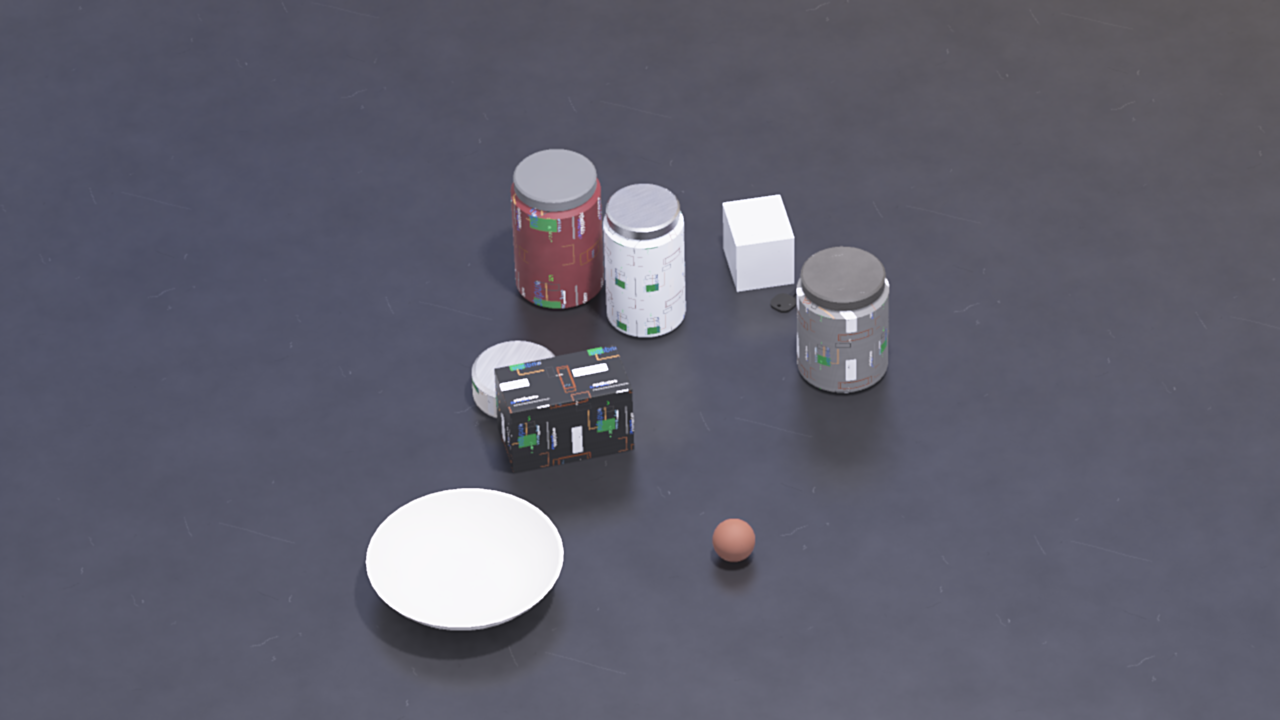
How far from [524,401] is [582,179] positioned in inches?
10.41

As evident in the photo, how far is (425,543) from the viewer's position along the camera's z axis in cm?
433.1

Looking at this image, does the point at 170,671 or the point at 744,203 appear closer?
the point at 170,671

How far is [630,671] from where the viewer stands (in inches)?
166.00

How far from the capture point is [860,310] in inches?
173.95

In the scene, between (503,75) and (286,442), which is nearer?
(286,442)

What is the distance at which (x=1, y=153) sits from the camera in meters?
4.792

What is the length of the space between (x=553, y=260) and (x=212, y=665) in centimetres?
57.3

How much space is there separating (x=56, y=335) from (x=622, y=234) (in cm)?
57.9

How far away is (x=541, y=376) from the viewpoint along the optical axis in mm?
4398

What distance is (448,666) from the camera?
13.868 ft

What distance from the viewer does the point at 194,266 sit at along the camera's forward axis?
4.651 metres

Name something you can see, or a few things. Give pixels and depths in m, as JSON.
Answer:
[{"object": "key", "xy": [784, 302], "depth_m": 4.582}, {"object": "jar", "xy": [557, 229], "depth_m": 4.513}]

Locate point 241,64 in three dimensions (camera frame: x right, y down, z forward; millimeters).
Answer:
(-421, -312, 4892)

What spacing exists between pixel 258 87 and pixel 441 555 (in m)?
0.742

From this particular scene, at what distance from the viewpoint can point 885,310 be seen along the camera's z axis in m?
4.444

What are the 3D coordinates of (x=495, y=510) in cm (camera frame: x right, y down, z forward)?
(-13.5, 14.1, 434.0)
